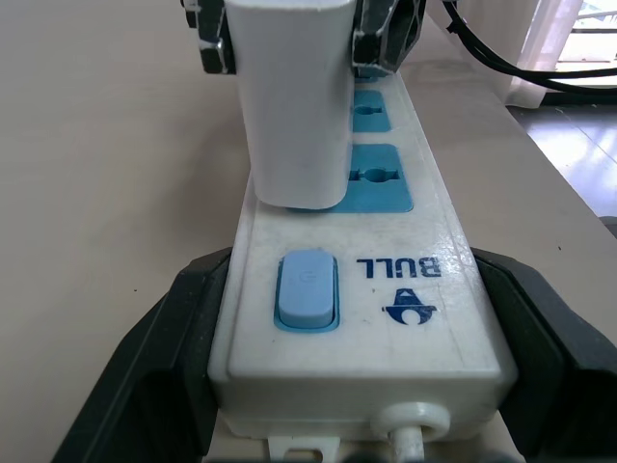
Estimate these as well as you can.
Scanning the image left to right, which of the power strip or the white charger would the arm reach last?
the power strip
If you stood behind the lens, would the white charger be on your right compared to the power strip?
no
